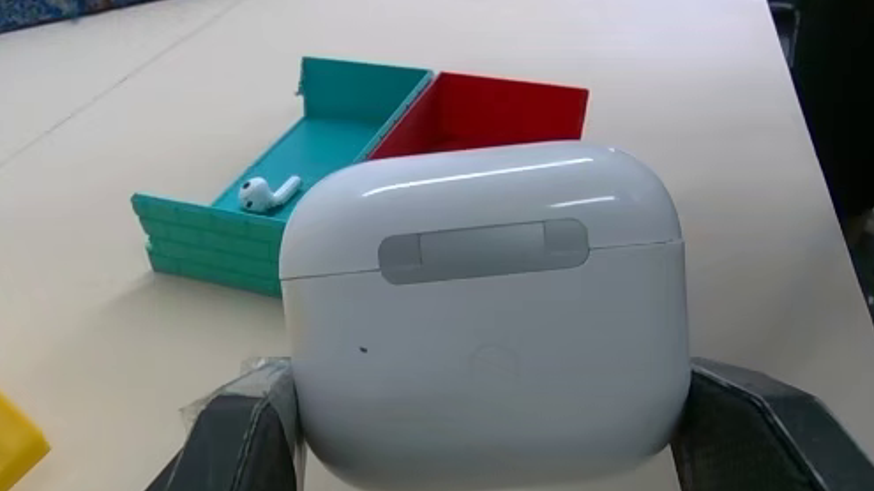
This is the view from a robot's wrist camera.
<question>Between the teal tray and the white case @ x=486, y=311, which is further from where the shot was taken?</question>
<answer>The teal tray</answer>
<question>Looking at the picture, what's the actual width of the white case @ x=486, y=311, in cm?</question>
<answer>5.1cm</answer>
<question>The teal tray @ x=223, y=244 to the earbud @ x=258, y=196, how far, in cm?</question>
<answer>4.7cm</answer>
